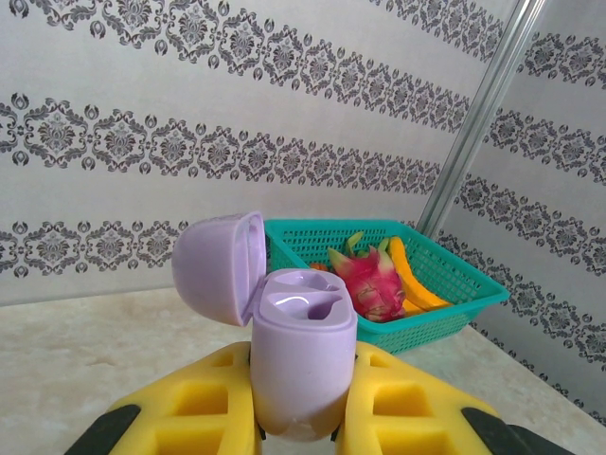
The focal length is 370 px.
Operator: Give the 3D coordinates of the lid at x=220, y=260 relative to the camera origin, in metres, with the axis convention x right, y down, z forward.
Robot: (-0.016, 0.006, 0.077)
